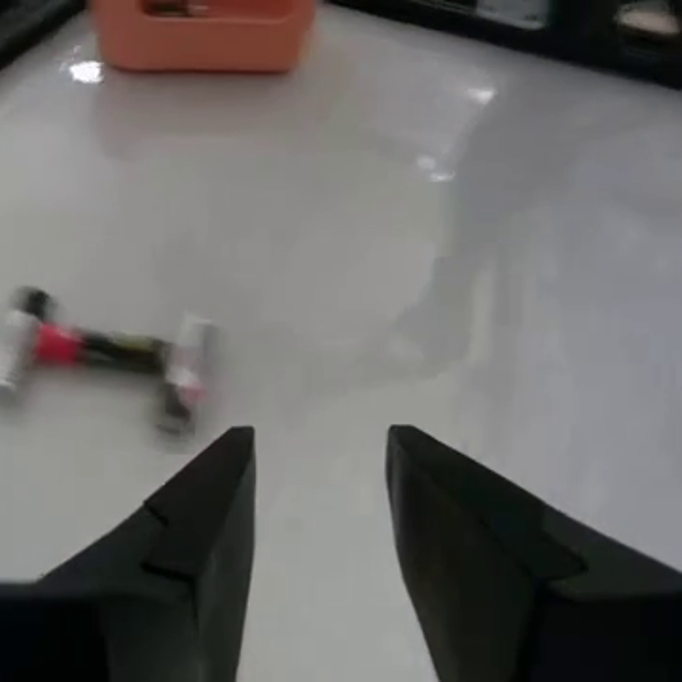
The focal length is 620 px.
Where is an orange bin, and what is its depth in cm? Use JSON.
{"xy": [156, 35], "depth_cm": 37.3}
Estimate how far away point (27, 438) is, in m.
0.217
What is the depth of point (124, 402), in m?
0.232
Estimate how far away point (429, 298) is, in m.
0.291
